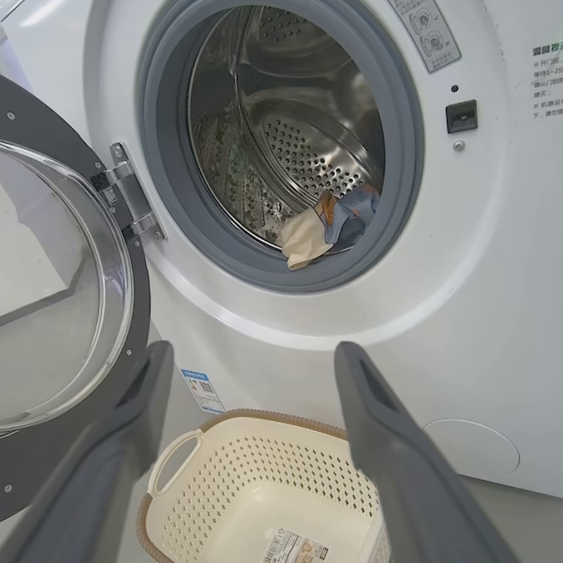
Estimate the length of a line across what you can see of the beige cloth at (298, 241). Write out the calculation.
Real size ≈ 6.3 cm
Opposite edges: (282, 251), (324, 227)
Size in pixels = √((324 - 282)² + (251 - 227)²) = 48 px
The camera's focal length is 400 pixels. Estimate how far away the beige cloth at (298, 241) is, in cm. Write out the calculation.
Distance from the camera = focal length · real size / size in pixels = 400 · 6.3 / 48 = 52.5 cm
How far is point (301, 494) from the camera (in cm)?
55.8
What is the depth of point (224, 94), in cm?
62.2
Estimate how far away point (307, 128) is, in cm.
64.7
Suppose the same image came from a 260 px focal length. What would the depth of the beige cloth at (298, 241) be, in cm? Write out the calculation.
Distance from the camera = focal length · real size / size in pixels = 260 · 6.3 / 48 = 34.1 cm
